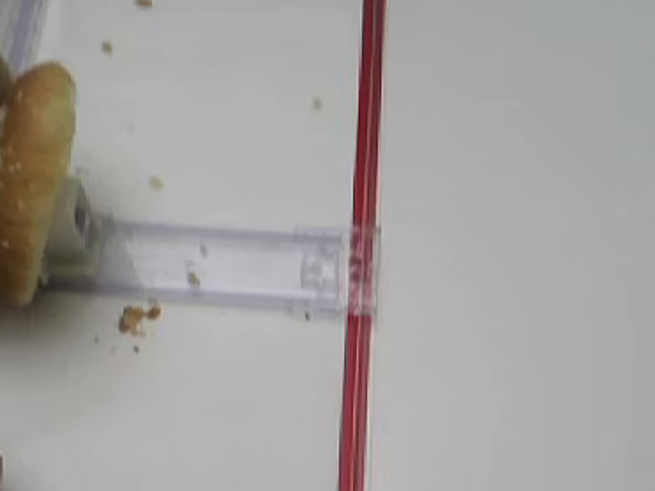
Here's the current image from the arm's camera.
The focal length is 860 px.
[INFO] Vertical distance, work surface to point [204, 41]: 0.0 cm.
